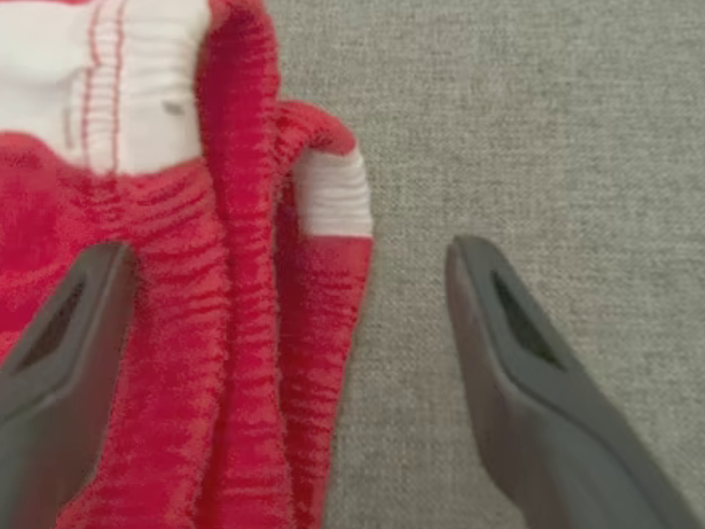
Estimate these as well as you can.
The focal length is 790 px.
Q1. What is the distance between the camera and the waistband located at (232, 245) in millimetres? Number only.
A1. 114

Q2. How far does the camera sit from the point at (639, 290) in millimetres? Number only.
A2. 136

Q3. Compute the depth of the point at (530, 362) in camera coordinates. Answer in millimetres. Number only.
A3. 87

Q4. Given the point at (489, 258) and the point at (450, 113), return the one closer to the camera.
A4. point at (489, 258)

